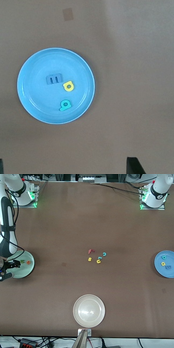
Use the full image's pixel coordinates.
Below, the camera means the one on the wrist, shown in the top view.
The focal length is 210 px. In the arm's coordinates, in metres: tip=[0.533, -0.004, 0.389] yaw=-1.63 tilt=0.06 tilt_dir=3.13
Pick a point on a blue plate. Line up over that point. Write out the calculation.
Blue plate: pixel (34, 97)
Spot straight below the gripper: (74, 84)
Offset right in the image ≈ -0.107 m
Offset up in the image ≈ -0.030 m
Image right, in the arm's axes = (cos(yaw), sin(yaw)) = (cos(-1.63), sin(-1.63)) = (-0.059, -0.998)
Image up, in the arm's axes = (-sin(yaw), cos(yaw)) = (0.998, -0.059)
Move = offset right × image right + offset up × image up = -0.107 × (-0.059, -0.998) + (-0.030) × (0.998, -0.059) = (-0.024, 0.109) m
New position = tip + move = (0.533, -0.004) + (-0.024, 0.109) = (0.509, 0.105) m
Distance to move = √((-0.024)² + 0.109²) = 0.112 m
Already lined up (within 0.02 m)? 0.112 ≥ 0.02, so no
